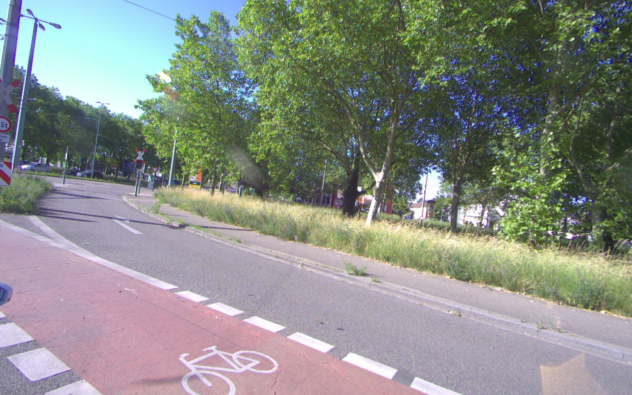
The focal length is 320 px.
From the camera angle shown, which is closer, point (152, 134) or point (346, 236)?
point (346, 236)

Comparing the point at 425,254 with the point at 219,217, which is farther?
the point at 219,217

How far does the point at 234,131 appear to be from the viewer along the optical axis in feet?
83.3

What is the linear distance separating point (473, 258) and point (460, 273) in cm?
69

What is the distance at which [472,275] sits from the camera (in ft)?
26.2

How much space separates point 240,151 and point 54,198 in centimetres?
1157

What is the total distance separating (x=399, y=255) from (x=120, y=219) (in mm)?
10777

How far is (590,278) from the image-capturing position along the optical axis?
23.3 feet

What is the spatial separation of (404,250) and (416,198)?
154 ft

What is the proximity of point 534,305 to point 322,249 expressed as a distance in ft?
19.4

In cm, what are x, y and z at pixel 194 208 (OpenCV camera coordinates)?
(-650, 12, 1717)

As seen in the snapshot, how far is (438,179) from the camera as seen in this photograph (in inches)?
1985

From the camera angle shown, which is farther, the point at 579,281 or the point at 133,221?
the point at 133,221

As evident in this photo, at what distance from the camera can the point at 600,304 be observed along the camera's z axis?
656 centimetres

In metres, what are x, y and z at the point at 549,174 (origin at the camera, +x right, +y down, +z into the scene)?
(8.33, -1.11, 11.64)

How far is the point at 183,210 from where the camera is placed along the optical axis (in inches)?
734

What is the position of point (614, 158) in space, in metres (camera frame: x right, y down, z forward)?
(13.93, -2.18, 15.25)

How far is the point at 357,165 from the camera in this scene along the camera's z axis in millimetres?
31212

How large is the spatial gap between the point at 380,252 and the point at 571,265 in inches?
182

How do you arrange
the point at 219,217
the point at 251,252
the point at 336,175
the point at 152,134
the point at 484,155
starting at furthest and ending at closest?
the point at 336,175 → the point at 152,134 → the point at 484,155 → the point at 219,217 → the point at 251,252

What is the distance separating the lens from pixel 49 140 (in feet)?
205

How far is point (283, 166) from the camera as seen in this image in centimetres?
3003

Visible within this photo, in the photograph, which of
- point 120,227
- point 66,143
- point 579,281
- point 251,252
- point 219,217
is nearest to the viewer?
point 579,281
